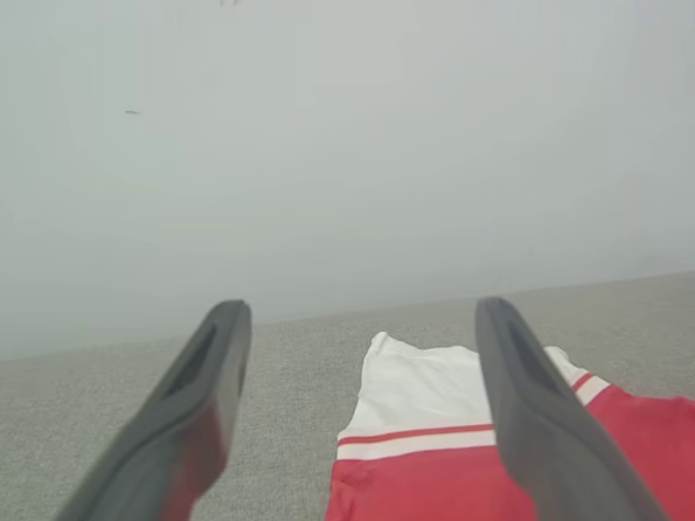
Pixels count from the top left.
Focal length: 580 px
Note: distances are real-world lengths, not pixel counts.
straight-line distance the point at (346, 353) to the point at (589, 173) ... 0.38 m
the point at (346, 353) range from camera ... 0.43 m
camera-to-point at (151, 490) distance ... 0.07 m
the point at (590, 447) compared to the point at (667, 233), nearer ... The point at (590, 447)
